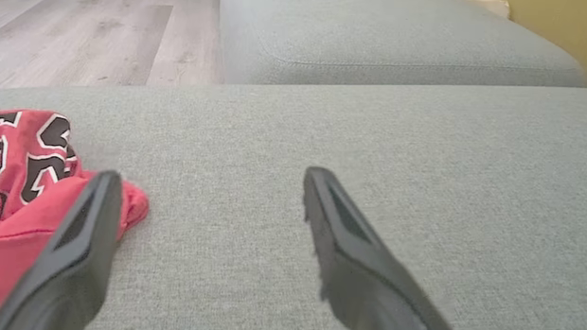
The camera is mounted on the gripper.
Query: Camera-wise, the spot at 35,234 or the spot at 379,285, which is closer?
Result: the spot at 379,285
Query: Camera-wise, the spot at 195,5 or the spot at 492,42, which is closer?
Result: the spot at 492,42
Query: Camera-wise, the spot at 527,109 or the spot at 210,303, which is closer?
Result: the spot at 210,303
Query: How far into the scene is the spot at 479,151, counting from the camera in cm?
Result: 39.9 centimetres
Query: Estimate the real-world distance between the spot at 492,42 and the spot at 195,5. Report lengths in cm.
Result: 195.0 centimetres
